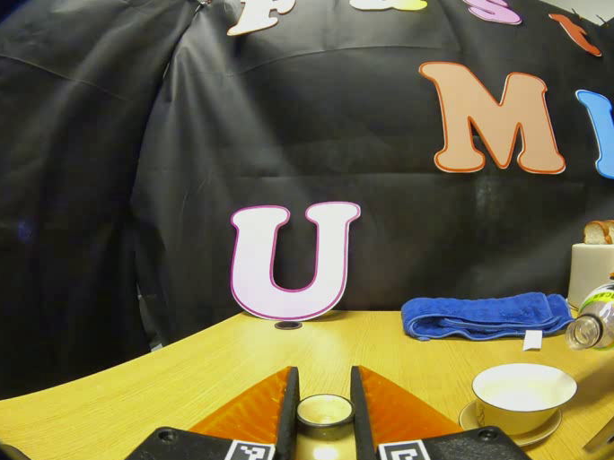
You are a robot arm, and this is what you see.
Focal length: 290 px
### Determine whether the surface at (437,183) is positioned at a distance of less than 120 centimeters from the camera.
Yes.

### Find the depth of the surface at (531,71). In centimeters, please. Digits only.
54.9

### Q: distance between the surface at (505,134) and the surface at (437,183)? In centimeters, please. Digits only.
25.5

